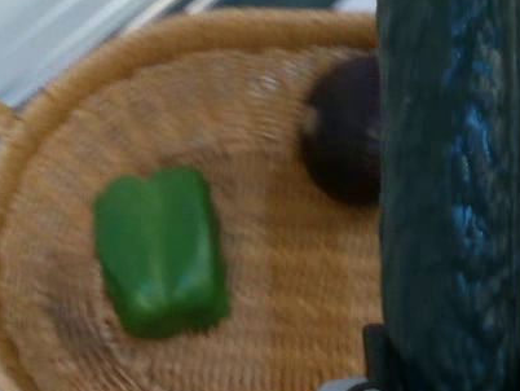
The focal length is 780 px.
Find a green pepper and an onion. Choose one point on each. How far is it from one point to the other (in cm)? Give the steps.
Green pepper: pixel (161, 249), depth: about 38.8 cm
Onion: pixel (342, 148), depth: about 40.9 cm
Difference in the image plane: about 10.5 cm
Depth difference = 40.9 - 38.8 = 2.1 cm
Total distance = sqrt(difference in the image plane^2 + depth difference^2) = sqrt(10.5^2 + 2.1^2) = 10.7 cm
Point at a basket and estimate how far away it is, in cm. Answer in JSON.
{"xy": [48, 351], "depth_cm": 40.7}
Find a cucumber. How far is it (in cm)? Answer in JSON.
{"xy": [457, 197], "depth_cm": 15.1}
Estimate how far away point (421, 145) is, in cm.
15.4
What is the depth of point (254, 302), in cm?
43.5
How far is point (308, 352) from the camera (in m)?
0.420
